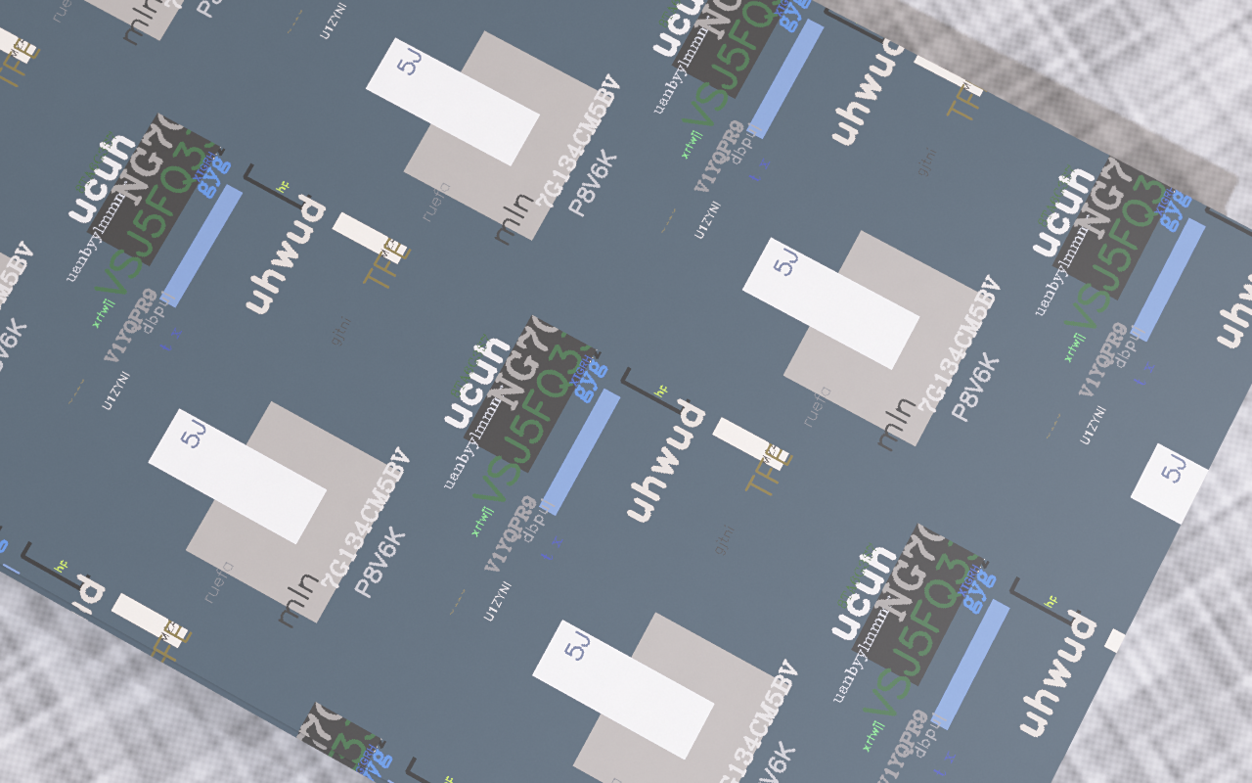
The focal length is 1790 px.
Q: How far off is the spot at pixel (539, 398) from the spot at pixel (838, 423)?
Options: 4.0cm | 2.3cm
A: 4.0cm
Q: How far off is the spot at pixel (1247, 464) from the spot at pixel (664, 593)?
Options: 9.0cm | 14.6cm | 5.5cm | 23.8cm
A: 9.0cm
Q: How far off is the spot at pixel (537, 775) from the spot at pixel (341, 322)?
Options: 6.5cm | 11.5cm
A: 6.5cm
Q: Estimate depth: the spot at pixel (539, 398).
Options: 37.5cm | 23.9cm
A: 23.9cm
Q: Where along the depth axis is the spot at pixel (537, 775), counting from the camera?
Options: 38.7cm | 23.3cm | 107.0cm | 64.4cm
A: 23.3cm
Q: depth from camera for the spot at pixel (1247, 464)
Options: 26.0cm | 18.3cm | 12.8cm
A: 26.0cm
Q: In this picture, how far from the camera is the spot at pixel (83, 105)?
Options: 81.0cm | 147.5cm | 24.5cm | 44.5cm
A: 24.5cm
